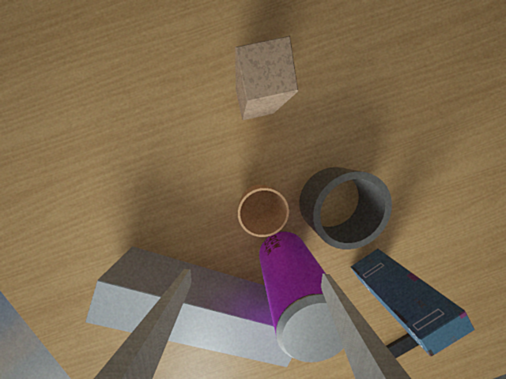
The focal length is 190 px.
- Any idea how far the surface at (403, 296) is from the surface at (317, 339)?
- About 13 cm
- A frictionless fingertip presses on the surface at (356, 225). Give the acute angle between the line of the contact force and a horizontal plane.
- About 0°
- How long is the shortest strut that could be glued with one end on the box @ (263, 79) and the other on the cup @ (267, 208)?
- About 7 cm
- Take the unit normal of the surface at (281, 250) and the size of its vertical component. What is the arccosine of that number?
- About 90°
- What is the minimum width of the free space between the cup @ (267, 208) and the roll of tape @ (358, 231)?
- About 3 cm
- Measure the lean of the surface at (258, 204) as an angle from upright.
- About 90°
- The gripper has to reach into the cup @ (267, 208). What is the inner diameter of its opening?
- About 5 cm
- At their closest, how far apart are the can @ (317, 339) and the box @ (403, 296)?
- About 8 cm
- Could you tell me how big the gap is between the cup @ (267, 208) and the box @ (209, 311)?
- About 9 cm
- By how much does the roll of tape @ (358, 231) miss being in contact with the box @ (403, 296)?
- About 6 cm
